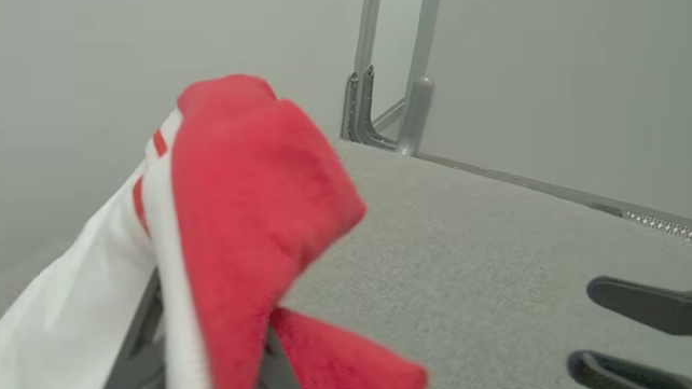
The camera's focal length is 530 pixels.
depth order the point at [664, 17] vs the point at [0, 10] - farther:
The point at [664, 17]
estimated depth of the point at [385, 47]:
122.4 cm
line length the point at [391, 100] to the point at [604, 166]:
45.2 cm
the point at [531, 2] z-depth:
97.0 cm
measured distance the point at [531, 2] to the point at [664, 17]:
18.4 cm
